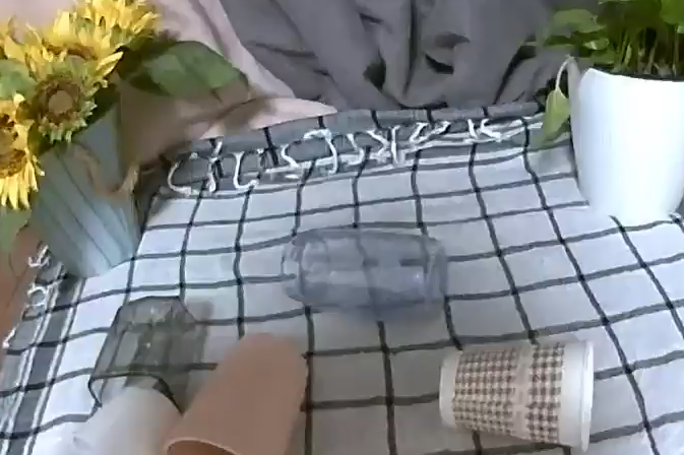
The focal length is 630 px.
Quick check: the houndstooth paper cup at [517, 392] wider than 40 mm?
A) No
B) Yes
B
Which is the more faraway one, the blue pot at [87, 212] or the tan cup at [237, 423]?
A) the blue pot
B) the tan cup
A
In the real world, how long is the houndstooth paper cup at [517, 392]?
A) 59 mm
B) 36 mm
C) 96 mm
C
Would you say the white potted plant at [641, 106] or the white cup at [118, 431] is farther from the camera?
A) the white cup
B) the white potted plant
B
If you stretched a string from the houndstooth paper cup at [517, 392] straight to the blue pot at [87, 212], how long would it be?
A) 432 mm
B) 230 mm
A
